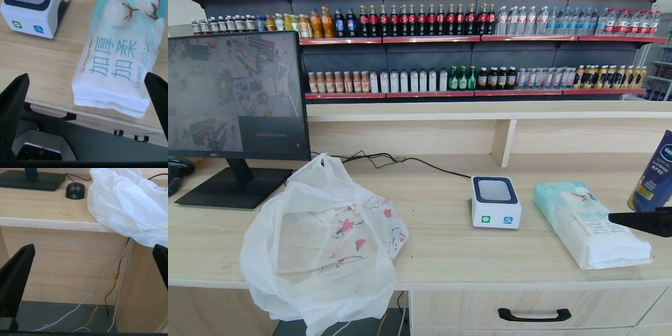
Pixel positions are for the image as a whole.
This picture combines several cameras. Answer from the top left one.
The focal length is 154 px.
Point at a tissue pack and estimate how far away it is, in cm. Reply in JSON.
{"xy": [119, 60], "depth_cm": 19.8}
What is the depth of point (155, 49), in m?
0.22
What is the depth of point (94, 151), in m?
1.10
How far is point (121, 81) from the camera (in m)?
0.19
